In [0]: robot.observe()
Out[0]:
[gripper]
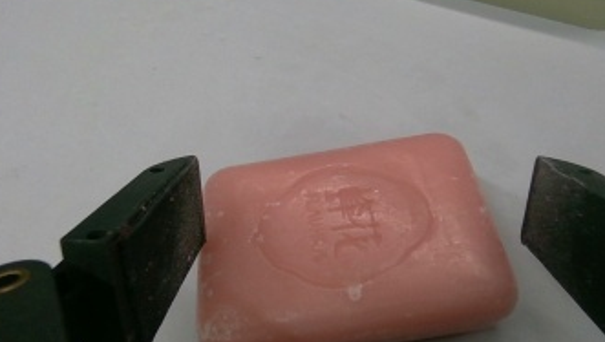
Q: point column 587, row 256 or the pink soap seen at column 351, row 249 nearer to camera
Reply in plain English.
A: In the depth comparison of point column 587, row 256 and the pink soap seen at column 351, row 249, the closer one is point column 587, row 256.
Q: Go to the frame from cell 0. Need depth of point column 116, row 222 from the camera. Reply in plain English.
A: The photo places point column 116, row 222 at a depth of 6.8 centimetres.
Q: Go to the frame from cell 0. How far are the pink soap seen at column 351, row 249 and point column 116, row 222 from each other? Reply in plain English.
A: The real-world distance between the pink soap seen at column 351, row 249 and point column 116, row 222 is approximately 5.6 centimetres.
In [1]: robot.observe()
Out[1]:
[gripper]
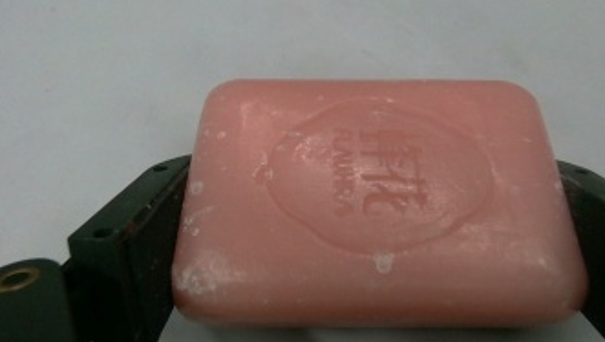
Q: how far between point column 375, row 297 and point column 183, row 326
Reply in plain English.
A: A string stretched from point column 375, row 297 to point column 183, row 326 would measure 5.3 centimetres.
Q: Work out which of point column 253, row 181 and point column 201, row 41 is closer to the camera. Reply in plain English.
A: Of point column 253, row 181 and point column 201, row 41, the shallower in depth is point column 253, row 181.
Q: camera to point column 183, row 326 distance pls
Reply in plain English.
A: Measured from the camera, point column 183, row 326 is 9.7 centimetres away.
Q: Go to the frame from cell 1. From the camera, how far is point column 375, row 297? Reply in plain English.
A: The camera's distance to point column 375, row 297 comes out to 6.6 centimetres.
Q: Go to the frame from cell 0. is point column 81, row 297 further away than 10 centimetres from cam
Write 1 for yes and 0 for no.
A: 0
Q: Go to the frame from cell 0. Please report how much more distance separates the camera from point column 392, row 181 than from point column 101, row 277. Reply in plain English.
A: The range offset of point column 392, row 181 beyond point column 101, row 277 is 4.5 centimetres.
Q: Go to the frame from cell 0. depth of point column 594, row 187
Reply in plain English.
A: Point column 594, row 187 sits 7.2 centimetres from the camera.
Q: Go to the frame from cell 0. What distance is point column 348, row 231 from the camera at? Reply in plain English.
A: The camera's distance to point column 348, row 231 comes out to 10.4 centimetres.
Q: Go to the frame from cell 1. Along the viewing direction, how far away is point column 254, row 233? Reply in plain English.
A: Point column 254, row 233 is at a depth of 7.1 centimetres.
